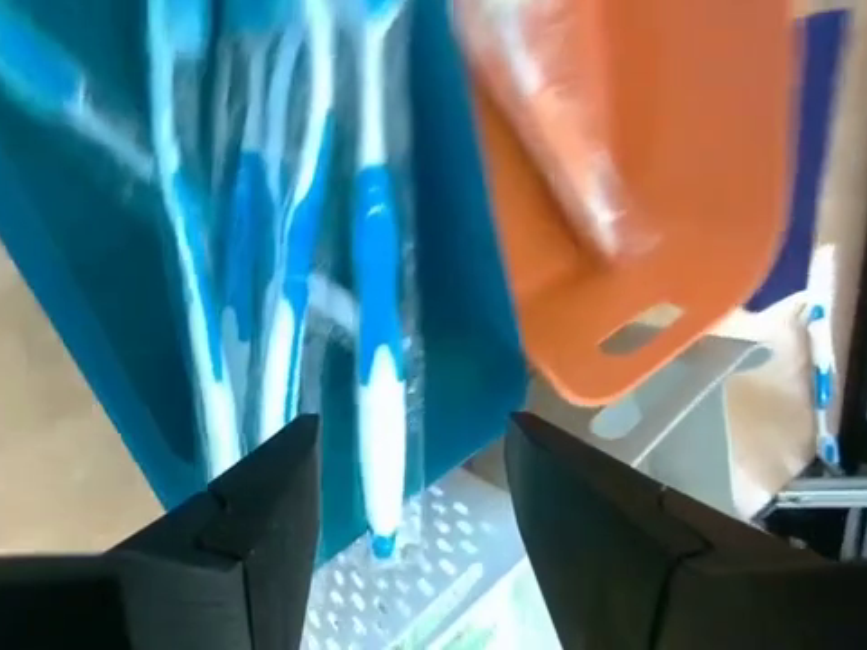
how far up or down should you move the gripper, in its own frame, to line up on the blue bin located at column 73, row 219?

3 cm up

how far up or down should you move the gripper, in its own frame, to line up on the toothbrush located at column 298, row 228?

3 cm up

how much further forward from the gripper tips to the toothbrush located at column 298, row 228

7 cm

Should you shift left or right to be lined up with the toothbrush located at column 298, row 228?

left

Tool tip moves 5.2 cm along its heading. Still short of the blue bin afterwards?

yep

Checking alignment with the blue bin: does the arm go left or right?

left

